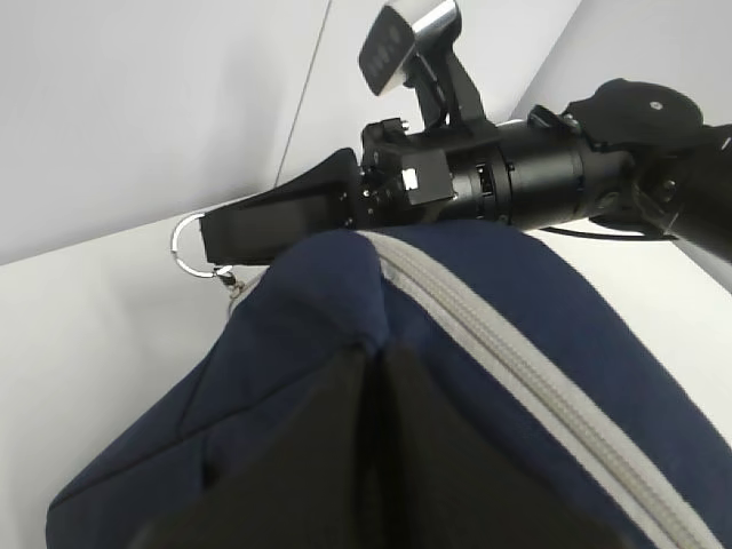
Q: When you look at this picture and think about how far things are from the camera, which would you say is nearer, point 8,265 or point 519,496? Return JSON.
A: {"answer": "point 519,496"}
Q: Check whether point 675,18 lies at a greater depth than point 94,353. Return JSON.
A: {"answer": true}
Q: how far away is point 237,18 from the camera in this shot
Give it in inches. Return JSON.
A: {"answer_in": 14.0}
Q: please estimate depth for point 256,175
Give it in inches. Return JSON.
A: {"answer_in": 19.2}
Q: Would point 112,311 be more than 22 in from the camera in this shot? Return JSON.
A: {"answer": false}
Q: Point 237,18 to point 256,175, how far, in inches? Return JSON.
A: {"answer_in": 6.1}
